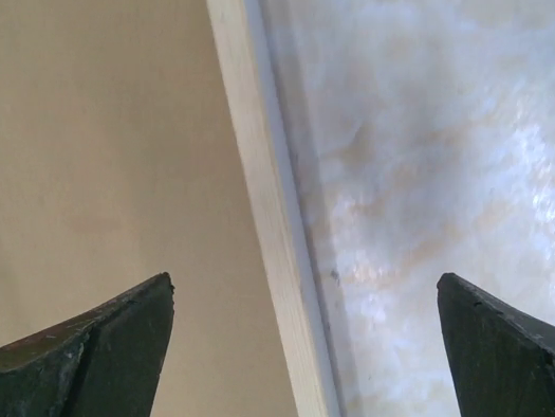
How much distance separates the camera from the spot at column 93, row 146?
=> 9.5 inches
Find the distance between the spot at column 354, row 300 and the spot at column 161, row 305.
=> 4.3 inches
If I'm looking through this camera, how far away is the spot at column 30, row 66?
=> 9.5 inches
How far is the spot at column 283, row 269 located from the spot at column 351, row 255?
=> 1.3 inches
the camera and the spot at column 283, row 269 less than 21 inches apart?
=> yes
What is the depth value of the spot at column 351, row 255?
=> 8.4 inches
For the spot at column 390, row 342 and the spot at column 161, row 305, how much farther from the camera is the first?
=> 3.2 inches
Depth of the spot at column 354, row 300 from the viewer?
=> 8.6 inches
